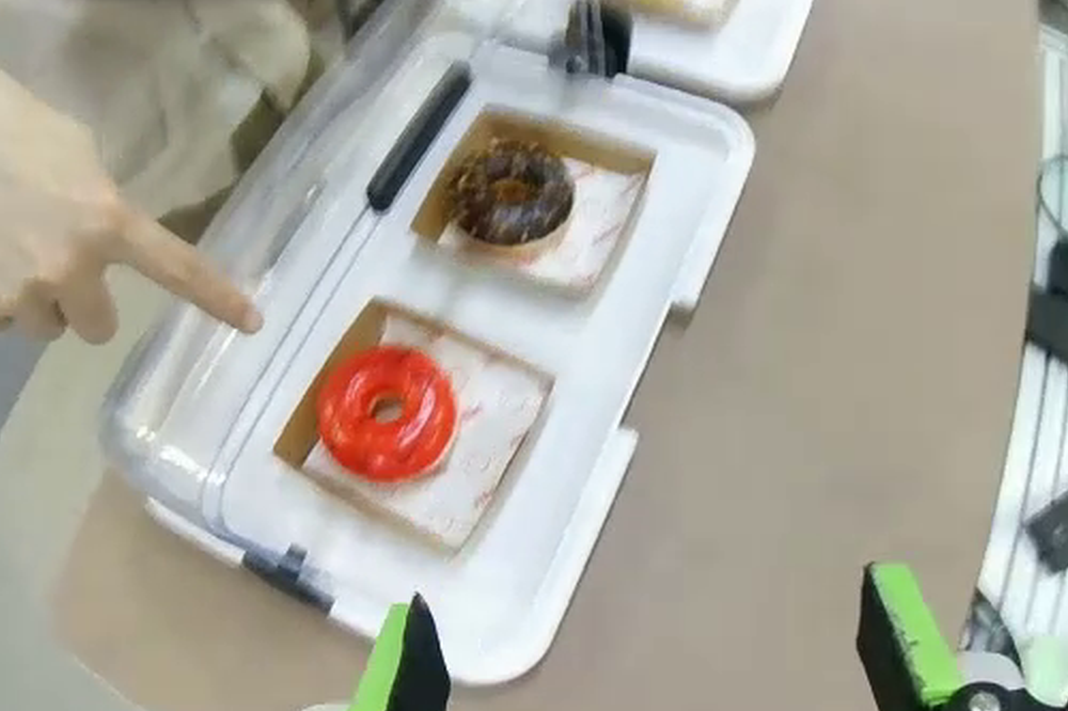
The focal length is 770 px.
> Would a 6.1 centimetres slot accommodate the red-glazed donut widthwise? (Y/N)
N
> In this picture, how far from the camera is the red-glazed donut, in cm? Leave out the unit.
48.0
